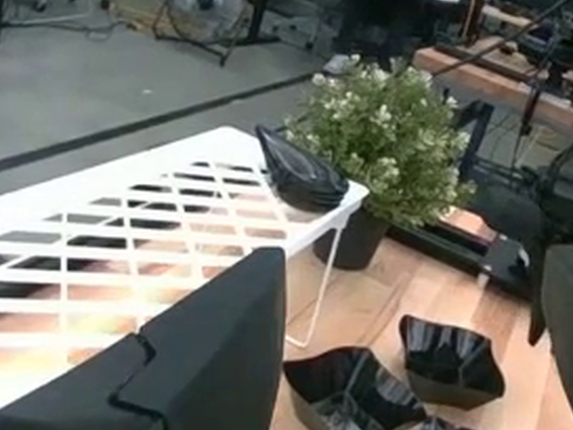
Input: What distance separates the surface at (462, 238) from the surface at (324, 372), in metres? Just the number.
Output: 0.35
Input: If I'm looking through this camera, how far away is the surface at (156, 59), in metres? Just the number.
Output: 3.96
Input: Between the surface at (30, 38) and the surface at (93, 53), what's the distance, in metres? Just the number.
Output: 0.33
Input: Say whether the surface at (137, 120) is located less than 1 m from the camera that shot this.
Output: no
Input: Where along the depth axis is the surface at (412, 114), counting from the camera, in metres? Just the number.
Output: 0.61
Input: Checking: how far is the surface at (462, 238) from my camera right now, in metres? Just the number.
Output: 0.80
Input: Determine whether the surface at (324, 372) or the surface at (30, 38) is closer to the camera.
Output: surface at (324, 372)
